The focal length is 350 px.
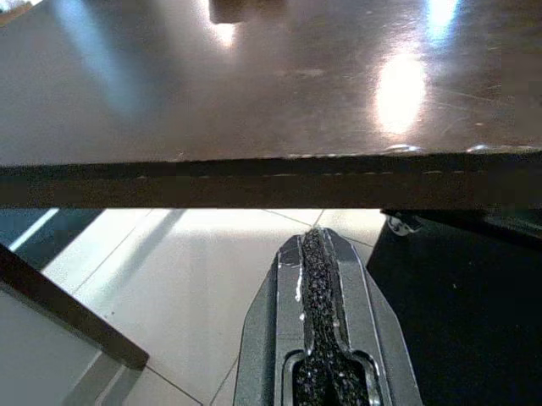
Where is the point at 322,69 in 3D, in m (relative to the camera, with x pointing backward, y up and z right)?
(-0.254, 0.098, 0.036)

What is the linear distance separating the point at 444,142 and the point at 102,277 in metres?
1.249

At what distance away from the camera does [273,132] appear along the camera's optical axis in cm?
21.5

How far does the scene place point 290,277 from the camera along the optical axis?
7.9cm

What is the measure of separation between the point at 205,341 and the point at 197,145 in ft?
2.778

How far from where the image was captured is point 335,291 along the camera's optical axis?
0.246 feet

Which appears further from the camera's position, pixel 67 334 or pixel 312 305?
pixel 67 334

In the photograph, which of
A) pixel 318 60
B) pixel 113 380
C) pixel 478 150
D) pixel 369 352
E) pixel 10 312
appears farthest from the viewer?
pixel 113 380

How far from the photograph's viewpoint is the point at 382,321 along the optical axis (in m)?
0.070

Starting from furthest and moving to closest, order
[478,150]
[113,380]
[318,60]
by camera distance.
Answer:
1. [113,380]
2. [318,60]
3. [478,150]

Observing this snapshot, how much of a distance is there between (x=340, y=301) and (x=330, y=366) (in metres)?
0.014

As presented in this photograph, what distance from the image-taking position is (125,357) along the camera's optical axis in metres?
0.867

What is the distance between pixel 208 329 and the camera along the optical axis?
966 millimetres

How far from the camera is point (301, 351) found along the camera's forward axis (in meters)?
0.065

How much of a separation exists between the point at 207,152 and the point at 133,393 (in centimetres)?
91.5

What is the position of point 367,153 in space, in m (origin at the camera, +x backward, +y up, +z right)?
(-0.185, 0.026, 0.050)

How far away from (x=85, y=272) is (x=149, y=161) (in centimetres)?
118.7

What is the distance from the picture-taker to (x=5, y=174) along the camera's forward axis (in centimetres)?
25.6

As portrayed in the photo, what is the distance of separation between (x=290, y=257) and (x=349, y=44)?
240 mm

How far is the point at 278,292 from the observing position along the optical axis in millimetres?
78

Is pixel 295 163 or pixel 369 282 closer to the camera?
pixel 369 282

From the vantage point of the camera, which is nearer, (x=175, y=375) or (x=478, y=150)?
(x=478, y=150)

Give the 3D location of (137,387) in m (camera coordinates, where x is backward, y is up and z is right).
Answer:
(-0.896, -0.486, -0.356)
